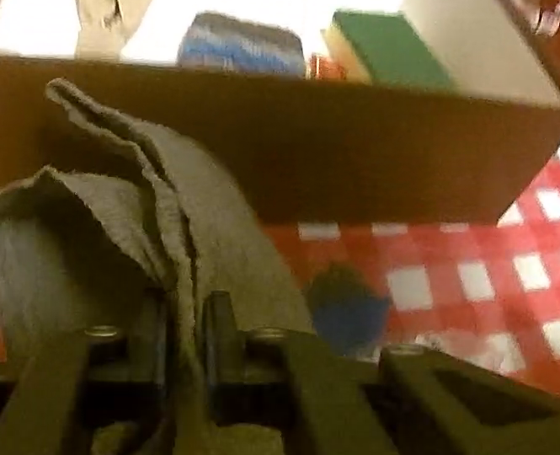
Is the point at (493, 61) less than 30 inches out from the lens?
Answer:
Yes.
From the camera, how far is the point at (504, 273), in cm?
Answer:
Estimated at 42.2 centimetres.
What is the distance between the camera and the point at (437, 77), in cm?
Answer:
46.9 centimetres, roughly.
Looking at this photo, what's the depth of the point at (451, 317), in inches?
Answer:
Around 15.3 inches.
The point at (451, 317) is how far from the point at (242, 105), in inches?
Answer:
They're about 7.7 inches apart.
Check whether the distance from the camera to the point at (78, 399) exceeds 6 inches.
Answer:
No.
